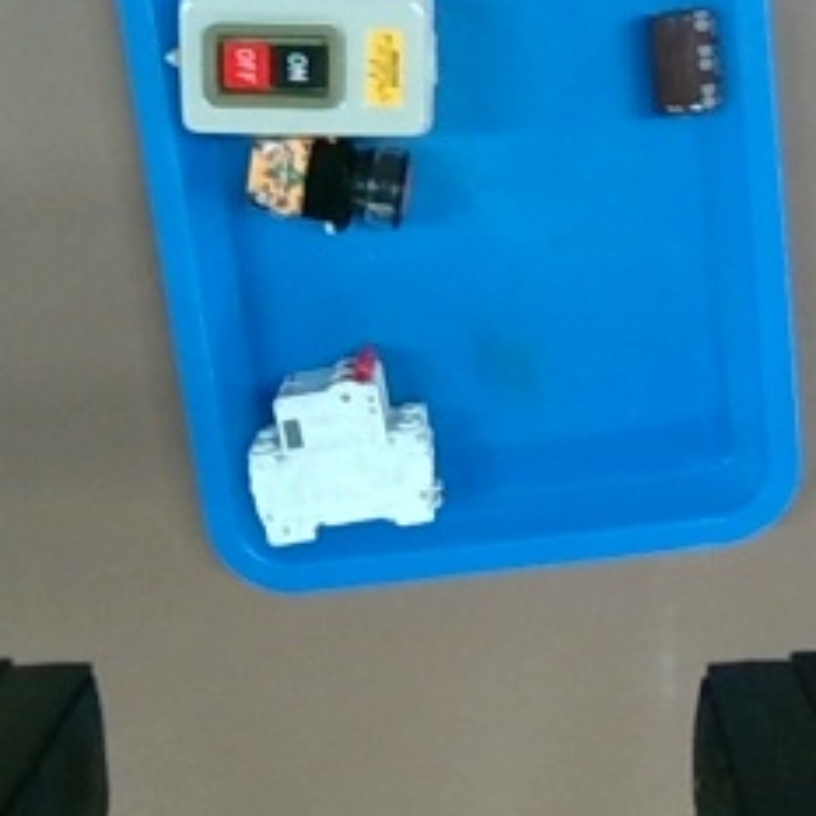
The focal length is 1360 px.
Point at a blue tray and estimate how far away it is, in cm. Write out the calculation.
Pixel: (572, 292)
Edge pixels: (157, 220), (776, 147)
Size in pixels = sqrt((776 - 157)**2 + (220 - 147)**2) = 623 px
Physical size ~ 26.0 cm
Depth = focal length * physical size / size in pixels = 1360 * 26.0 / 623 = 56.8 cm
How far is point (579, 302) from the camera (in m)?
0.609
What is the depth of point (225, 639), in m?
0.642
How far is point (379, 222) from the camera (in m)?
0.571
